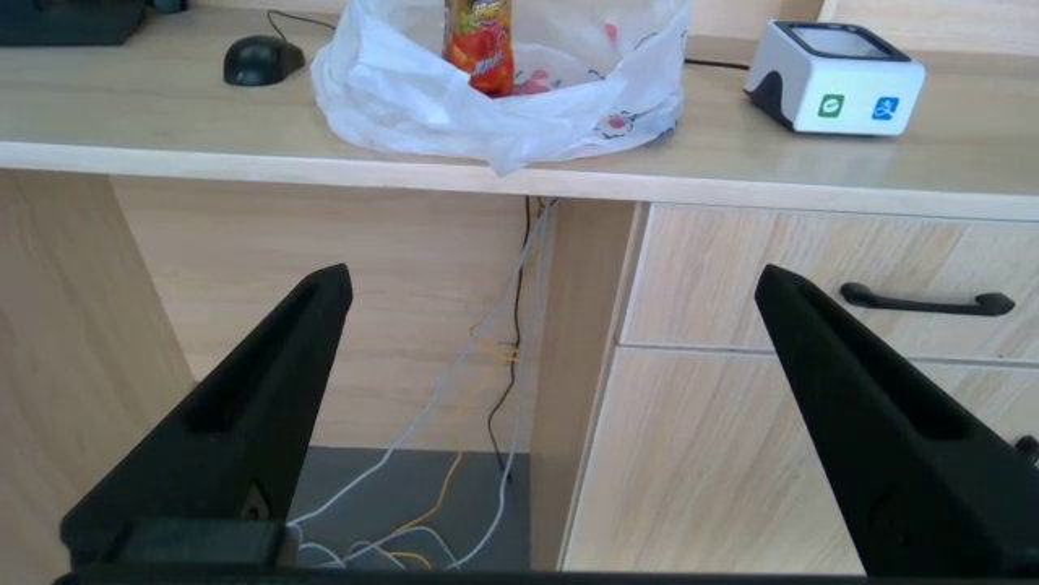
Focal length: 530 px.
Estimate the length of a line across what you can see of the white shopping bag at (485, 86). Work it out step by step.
Physical size ~ 28.9 cm
Endpoints: (315, 86), (682, 86)
Size in pixels = 682 - 315 = 367 px
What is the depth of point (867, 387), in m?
0.091
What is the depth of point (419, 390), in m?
1.182
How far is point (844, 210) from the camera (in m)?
0.366
